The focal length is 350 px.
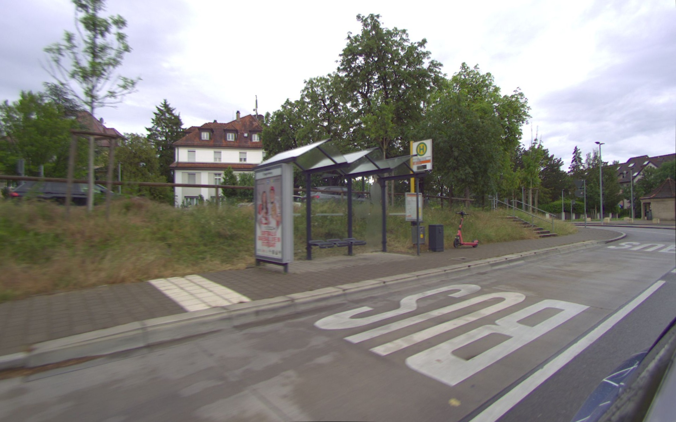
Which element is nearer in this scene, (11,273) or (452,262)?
(11,273)

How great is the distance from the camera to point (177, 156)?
49154 mm

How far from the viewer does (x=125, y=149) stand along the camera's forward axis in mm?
38804

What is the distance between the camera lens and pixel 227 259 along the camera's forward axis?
837 centimetres

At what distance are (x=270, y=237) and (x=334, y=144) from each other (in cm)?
1757

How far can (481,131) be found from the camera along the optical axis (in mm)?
15778

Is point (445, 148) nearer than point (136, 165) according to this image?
Yes

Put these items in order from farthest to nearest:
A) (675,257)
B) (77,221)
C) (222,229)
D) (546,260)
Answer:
(675,257)
(546,260)
(222,229)
(77,221)

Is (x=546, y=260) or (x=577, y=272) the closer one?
(x=577, y=272)

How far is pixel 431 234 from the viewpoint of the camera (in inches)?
448

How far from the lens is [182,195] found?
4924cm

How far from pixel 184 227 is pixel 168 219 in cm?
54

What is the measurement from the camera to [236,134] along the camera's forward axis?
172 feet

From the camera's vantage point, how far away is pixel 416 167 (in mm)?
11394

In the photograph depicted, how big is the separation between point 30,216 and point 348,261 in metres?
7.05

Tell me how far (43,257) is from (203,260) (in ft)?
9.47

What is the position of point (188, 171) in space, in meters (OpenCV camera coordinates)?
(-20.57, -4.81, 49.44)

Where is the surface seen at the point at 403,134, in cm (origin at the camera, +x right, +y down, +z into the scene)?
(374, -369, 1860)

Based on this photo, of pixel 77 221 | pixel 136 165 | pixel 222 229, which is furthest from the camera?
pixel 136 165

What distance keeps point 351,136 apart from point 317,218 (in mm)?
11264

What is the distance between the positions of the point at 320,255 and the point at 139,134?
1609 inches

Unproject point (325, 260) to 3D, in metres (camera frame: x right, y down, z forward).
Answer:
(-0.22, 1.33, 9.13)

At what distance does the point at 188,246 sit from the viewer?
8.48m
